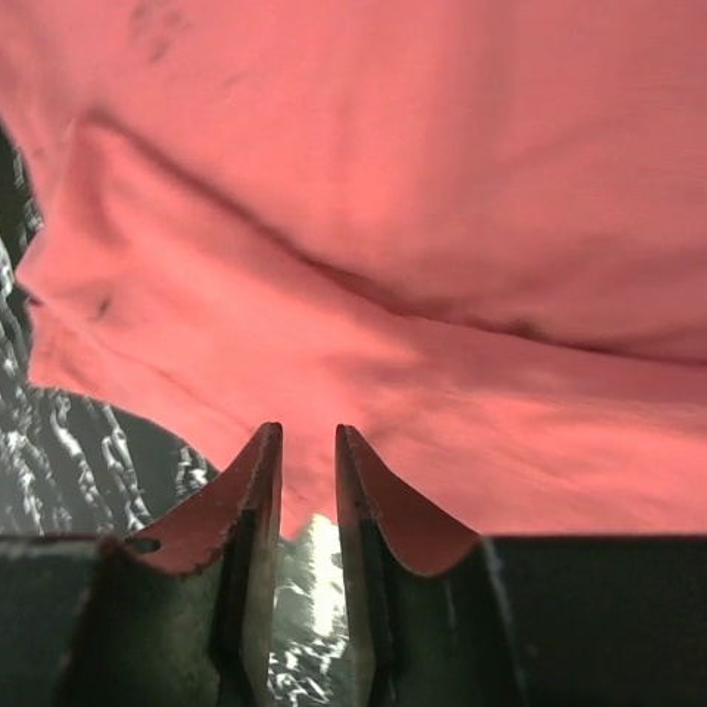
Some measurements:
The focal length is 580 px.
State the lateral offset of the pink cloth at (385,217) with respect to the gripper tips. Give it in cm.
2.5 to the right

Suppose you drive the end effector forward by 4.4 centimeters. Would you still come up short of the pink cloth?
Yes

